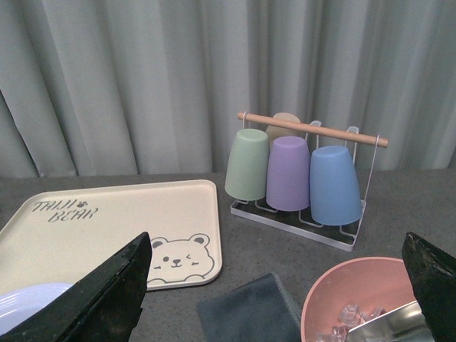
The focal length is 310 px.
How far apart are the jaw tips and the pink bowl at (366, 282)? Around 31.9 cm to the pink bowl at (366, 282).
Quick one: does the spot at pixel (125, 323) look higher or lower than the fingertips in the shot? In the shot, the spot at pixel (125, 323) appears lower than the fingertips.
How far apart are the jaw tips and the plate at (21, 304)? Around 43.4 cm to the plate at (21, 304).
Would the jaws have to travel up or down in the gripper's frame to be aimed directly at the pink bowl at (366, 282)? Move the gripper down.
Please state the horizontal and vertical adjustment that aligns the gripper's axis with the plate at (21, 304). Go 29.4 cm to the left and 26.9 cm down.
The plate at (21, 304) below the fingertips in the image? Yes.
